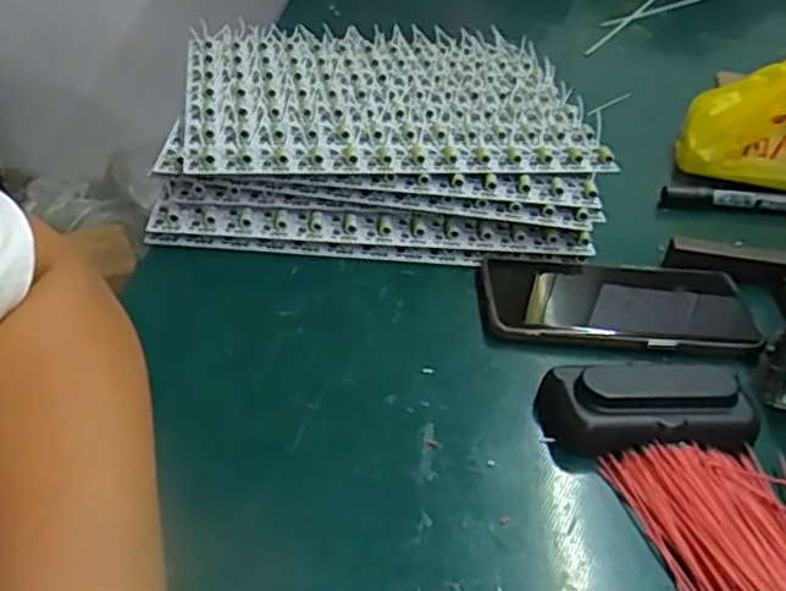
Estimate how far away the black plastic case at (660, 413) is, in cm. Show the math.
Edge pixels: (534, 417), (751, 405)
True size ≈ 11.1 cm
Apparent size = √((751 − 534)² + (417 − 405)²) = 217 px
Focal length ≈ 770 px
Depth = focal length × true size / apparent size = 770 × 11.1 / 217 = 39.4 cm
